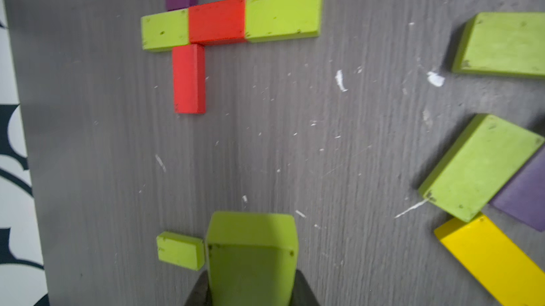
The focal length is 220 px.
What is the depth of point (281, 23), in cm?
17.2
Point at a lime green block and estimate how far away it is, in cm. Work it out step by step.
Location: (253, 243)
Opposite edges: (209, 280), (293, 284)
Size in pixels = √((293 - 209)² + (284 - 280)²) = 84 px
Actual size ≈ 2.9 cm
Distance from the camera = focal length · actual size / size in pixels = 220 · 2.9 / 84 = 7.6 cm
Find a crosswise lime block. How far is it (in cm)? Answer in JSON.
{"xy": [494, 146], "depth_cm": 13.4}
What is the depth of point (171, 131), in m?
0.256
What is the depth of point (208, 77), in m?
0.225
